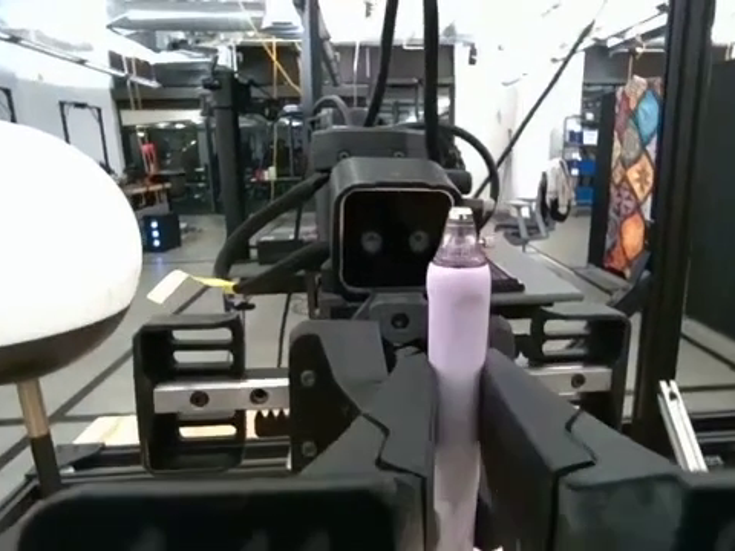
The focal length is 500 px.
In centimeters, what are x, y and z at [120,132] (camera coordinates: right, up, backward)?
(-253.7, 147.4, -529.3)

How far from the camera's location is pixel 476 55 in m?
4.87

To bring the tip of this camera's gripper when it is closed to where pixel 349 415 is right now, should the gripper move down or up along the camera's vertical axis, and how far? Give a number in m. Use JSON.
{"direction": "down", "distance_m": 0.026}

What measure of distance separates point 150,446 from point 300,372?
0.06 m

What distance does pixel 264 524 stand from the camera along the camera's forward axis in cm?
3.5

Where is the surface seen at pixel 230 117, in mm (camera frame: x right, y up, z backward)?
(-277, 323, -1036)

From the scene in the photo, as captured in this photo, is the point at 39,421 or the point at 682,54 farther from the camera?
the point at 682,54

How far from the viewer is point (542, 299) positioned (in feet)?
3.46

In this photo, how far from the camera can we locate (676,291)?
1.744ft

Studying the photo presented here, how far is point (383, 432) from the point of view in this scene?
6.8cm

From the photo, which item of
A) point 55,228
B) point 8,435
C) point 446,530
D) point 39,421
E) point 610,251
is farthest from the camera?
point 610,251

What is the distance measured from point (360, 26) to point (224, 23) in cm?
129.5

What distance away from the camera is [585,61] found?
4.62m

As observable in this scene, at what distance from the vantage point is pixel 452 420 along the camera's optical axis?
0.09 m

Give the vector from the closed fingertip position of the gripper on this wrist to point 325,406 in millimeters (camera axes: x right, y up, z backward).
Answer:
(-32, -23, -58)

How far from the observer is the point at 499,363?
0.09 metres

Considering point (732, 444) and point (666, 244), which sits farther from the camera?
point (732, 444)

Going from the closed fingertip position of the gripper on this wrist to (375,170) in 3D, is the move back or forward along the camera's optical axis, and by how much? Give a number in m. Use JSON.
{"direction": "forward", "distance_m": 0.086}

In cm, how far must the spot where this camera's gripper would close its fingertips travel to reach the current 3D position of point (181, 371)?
11.8

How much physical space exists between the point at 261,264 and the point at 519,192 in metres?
4.27

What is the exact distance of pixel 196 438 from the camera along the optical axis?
0.19 meters

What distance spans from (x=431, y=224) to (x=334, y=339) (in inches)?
2.48

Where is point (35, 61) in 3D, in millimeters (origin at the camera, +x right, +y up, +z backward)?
(-3076, 1989, -4835)

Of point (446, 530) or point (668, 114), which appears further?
point (668, 114)

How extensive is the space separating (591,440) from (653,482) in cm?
2.6

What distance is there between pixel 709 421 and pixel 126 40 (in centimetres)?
570.9

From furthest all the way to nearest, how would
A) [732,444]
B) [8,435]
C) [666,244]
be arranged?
[8,435] → [732,444] → [666,244]
